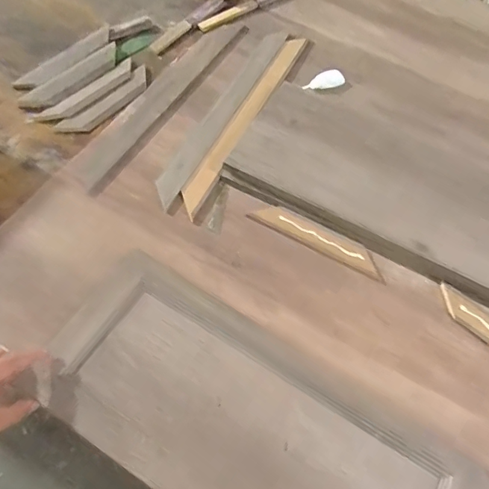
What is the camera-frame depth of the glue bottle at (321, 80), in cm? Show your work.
Opposite edges: (301, 87), (345, 78)
Actual span across the view ≈ 9.0 cm
Apparent span = √((345 - 301)² + (87 - 78)²) = 45 px
Focal length ≈ 440 px
Depth = focal length × actual span / apparent span = 440 × 9.0 / 45 = 88.0 cm
